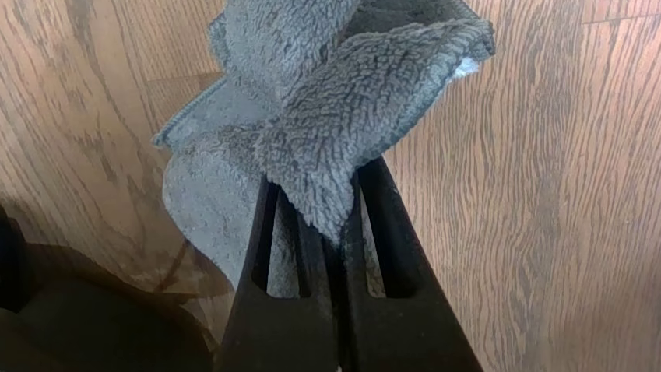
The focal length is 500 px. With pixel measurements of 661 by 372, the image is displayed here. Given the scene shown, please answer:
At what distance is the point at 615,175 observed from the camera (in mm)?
515

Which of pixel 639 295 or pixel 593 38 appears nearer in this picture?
pixel 593 38

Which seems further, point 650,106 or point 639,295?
point 639,295

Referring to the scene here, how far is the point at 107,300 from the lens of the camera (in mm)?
523

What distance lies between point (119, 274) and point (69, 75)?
0.747 feet

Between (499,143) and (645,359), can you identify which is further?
(645,359)

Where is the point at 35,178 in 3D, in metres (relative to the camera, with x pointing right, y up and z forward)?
(-0.299, 0.007, 0.484)

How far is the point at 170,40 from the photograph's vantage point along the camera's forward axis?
42.3cm

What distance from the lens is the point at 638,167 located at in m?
0.516

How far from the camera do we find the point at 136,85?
1.447ft

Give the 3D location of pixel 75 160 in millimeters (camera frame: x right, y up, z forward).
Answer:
(-251, 24, 475)

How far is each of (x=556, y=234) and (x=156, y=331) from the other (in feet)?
1.401

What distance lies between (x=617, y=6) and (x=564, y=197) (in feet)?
0.595

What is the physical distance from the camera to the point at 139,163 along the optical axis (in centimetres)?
48.0

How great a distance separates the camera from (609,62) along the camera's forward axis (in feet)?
1.486

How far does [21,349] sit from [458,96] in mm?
399

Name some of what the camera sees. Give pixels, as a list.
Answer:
- cloth (318, 72)

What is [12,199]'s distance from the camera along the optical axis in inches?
19.46
